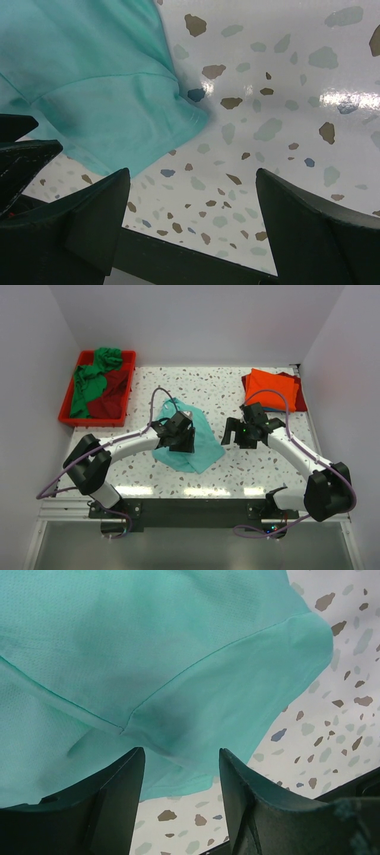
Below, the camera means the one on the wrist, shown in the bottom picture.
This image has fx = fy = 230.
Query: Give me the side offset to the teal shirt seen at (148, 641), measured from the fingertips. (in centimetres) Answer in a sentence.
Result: The left/right gap between the gripper fingers and the teal shirt seen at (148, 641) measures 1.7 cm to the left.
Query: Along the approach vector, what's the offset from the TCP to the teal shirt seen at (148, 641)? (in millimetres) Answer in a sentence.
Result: To be level with the teal shirt seen at (148, 641), the gripper must still advance 39 mm.
